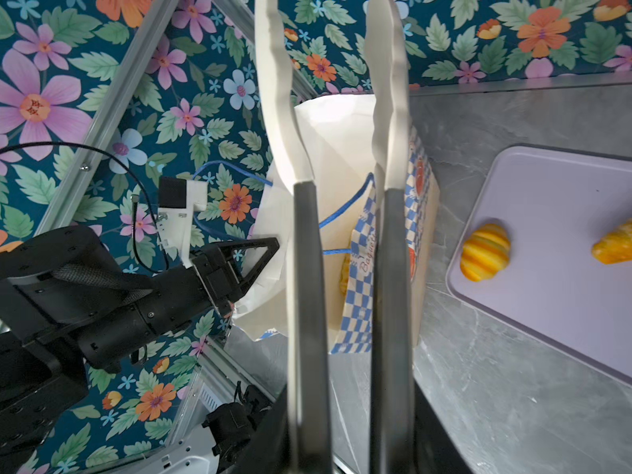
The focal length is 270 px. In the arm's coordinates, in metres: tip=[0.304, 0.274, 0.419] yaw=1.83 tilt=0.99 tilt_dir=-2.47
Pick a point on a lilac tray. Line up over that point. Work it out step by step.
Lilac tray: at (629, 317)
Where the gripper would land: (485, 361)
Offset right in the image ≈ 0.179 m
Offset up in the image ≈ 0.049 m
Image right, in the arm's axes = (cos(yaw), sin(yaw)) = (cos(1.83), sin(1.83)) = (-0.256, 0.967)
Image up, in the arm's axes = (-sin(yaw), cos(yaw)) = (-0.967, -0.256)
Move = offset right * image right + offset up * image up = 0.179 * (-0.256, 0.967) + 0.049 * (-0.967, -0.256) = (-0.093, 0.161) m
Target = tip + move = (0.304, 0.274) + (-0.093, 0.161) = (0.211, 0.435) m
Length of the move = sqrt((-0.093)^2 + 0.161^2) = 0.186 m
Lined up before the move (within 0.02 m)? 0.186 >= 0.02, so no
